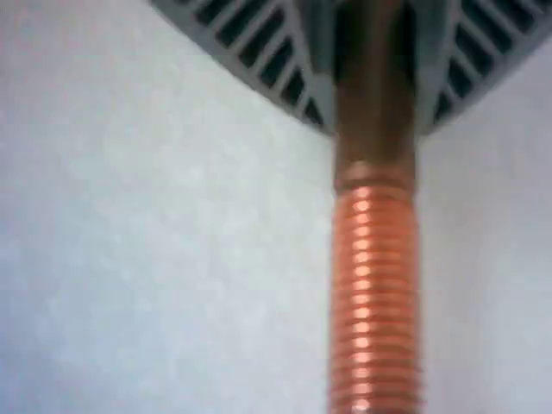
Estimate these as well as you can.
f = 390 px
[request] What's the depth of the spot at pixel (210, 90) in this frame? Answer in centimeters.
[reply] approximately 13.5 cm
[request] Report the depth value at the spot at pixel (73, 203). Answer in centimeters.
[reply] approximately 14.8 cm
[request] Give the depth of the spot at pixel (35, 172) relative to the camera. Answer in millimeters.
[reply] approximately 144 mm
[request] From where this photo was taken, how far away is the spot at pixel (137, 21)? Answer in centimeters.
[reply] approximately 12.5 cm
